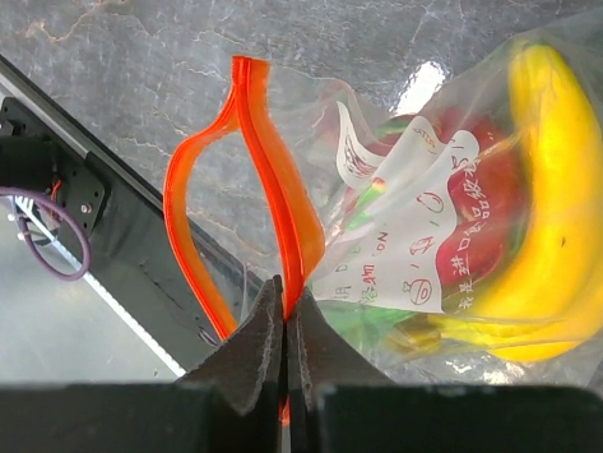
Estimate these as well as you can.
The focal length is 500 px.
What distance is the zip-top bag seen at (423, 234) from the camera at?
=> ~32.7 centimeters.
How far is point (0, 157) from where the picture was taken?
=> ~47.1 centimeters.
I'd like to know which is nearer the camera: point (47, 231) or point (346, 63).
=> Point (346, 63).
